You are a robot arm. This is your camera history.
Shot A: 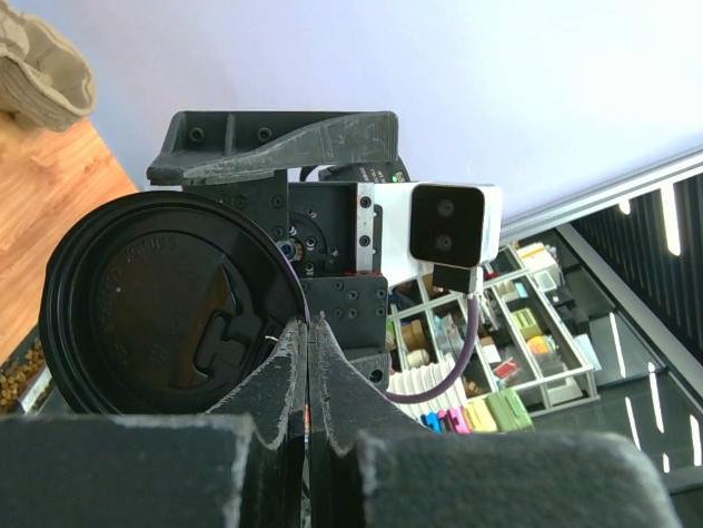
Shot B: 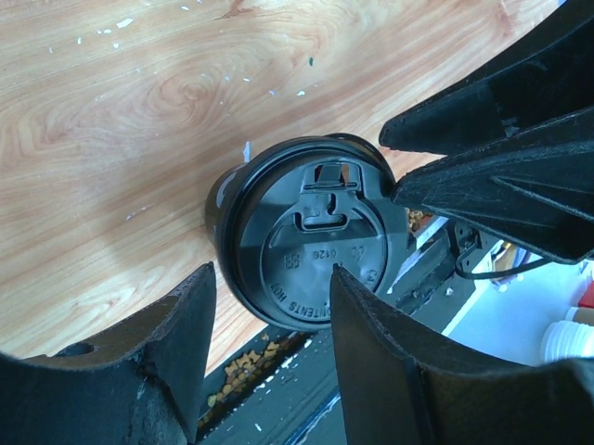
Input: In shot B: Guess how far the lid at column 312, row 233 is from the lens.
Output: 16.7 cm.
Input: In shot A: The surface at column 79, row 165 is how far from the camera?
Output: 61.4 cm.
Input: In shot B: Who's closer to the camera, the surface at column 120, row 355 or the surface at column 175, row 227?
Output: The surface at column 120, row 355.
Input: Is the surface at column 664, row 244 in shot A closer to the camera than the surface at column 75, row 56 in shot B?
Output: Nope.
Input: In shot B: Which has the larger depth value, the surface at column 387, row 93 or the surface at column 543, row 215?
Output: The surface at column 387, row 93.
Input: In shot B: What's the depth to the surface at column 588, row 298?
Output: 72.3 cm.
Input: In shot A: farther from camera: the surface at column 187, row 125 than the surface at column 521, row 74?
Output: Nope.
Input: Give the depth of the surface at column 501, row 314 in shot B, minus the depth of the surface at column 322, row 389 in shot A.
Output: 44.5 cm.
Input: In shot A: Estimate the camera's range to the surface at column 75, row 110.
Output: 51.4 cm.
